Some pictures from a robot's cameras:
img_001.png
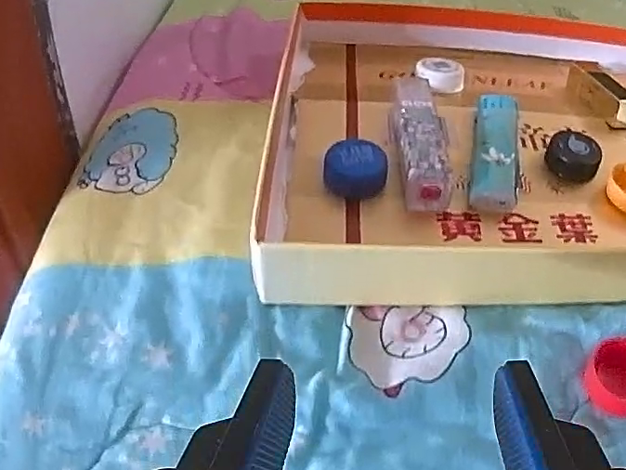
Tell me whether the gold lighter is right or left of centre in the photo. right
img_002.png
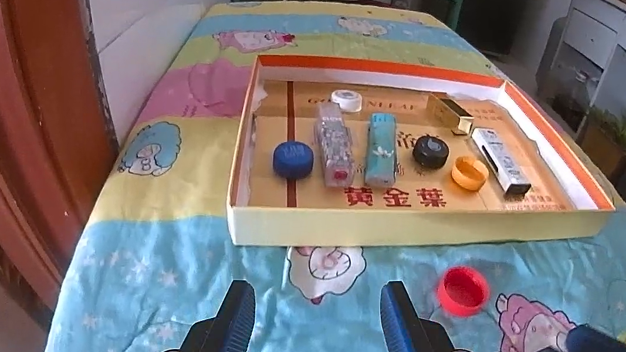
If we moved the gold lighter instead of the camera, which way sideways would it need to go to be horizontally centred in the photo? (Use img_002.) left
